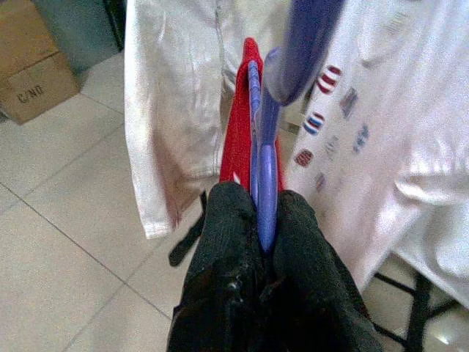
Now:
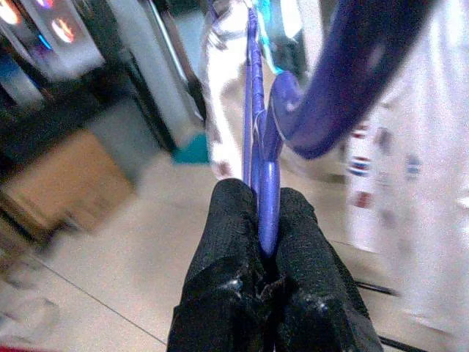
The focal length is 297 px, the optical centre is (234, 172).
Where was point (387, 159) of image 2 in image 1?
[344, 124]
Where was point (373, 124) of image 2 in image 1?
[344, 82]
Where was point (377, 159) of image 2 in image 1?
[334, 122]
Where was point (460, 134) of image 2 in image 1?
[420, 119]
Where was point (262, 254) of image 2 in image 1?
on the gripper
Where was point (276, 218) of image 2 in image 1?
on the gripper
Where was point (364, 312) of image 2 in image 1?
on the gripper
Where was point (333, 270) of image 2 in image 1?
on the gripper
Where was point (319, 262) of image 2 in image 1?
on the gripper
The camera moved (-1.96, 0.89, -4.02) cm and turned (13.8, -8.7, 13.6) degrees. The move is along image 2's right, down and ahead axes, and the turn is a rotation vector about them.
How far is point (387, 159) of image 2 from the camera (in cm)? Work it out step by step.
Match in image 1: (344, 124)
Lens distortion: small
With the camera's turn undone = (344, 124) rotated by (-13.8, 8.7, -13.6) degrees = (389, 163)
Shift in y = 163 - 159 = 4 px, too small to triangulate
Depth by eye ≈ 50.9 cm
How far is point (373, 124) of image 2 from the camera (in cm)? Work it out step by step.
Match in image 1: (344, 82)
Lens distortion: small
With the camera's turn undone = (344, 82) rotated by (-13.8, 8.7, -13.6) degrees = (374, 124)
Shift in x = 374 - 373 = 1 px, too small to triangulate
Depth by eye ≈ 51.3 cm
